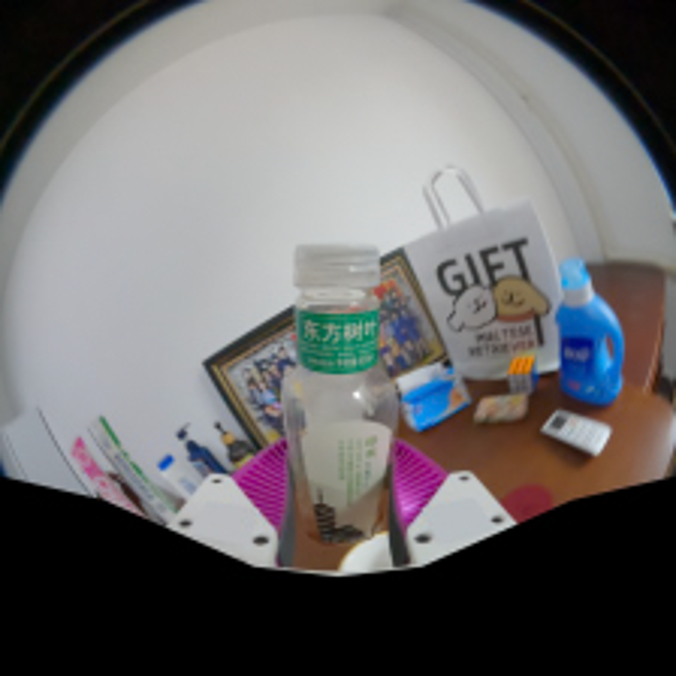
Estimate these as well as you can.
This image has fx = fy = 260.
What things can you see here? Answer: There is a clear plastic bottle held in a gripper, a white bag, a framed photo, a blue jug, a blue and white packet, a white remote-like device and some pump bottles.
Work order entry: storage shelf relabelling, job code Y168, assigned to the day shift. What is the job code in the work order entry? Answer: The job code is Y168.
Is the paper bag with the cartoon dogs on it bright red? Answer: No, it's white.
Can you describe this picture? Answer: A gripper with purple ribbed fingers holds a clear plastic bottle in front of a brown table with household items on it and a white wall behind.
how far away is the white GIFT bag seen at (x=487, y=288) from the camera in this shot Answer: The camera is 0.44 meters from the white GIFT bag seen at (x=487, y=288).
